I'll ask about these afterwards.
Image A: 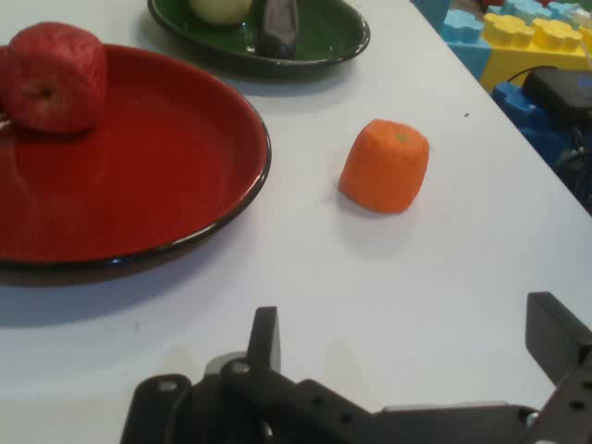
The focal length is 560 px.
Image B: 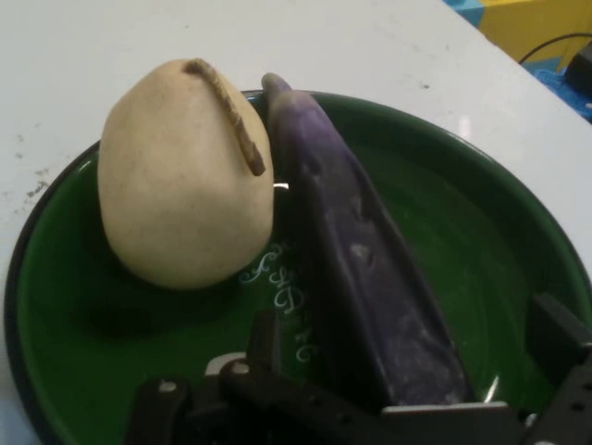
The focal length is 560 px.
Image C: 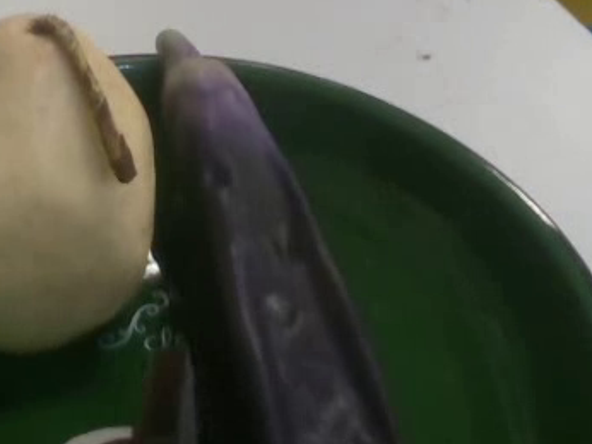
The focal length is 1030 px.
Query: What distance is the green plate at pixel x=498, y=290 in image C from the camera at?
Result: around 316 millimetres
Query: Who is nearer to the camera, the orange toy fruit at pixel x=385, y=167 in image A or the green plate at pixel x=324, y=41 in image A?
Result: the orange toy fruit
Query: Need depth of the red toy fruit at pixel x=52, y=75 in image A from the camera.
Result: around 370 millimetres
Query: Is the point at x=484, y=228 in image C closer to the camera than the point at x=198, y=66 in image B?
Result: no
